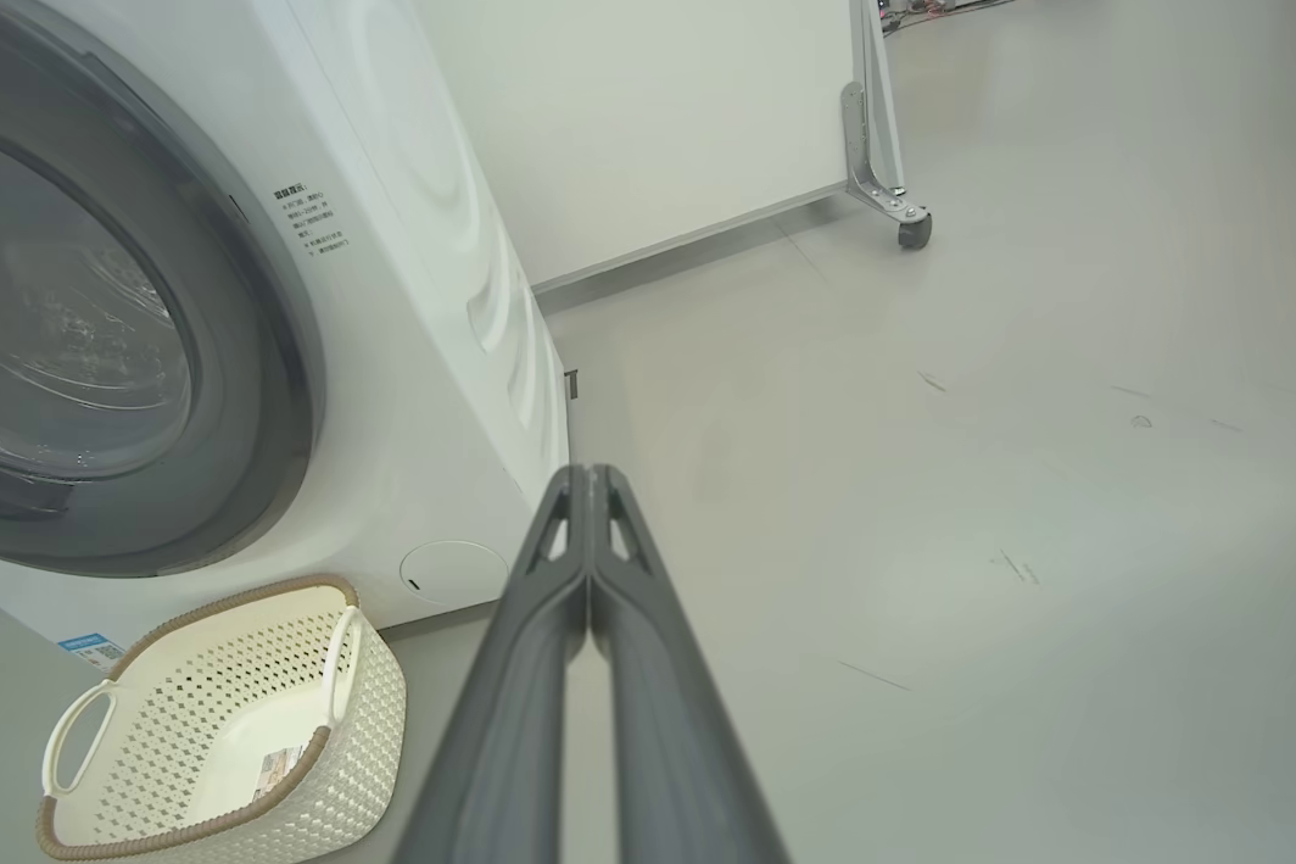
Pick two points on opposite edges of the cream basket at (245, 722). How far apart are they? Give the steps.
Actual size ≈ 31.5 cm
Edge pixels: (59, 722), (403, 722)
Apparent size = 403 − 59 = 344 px
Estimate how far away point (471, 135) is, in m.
0.937
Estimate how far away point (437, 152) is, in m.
0.608
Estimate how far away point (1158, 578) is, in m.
0.479
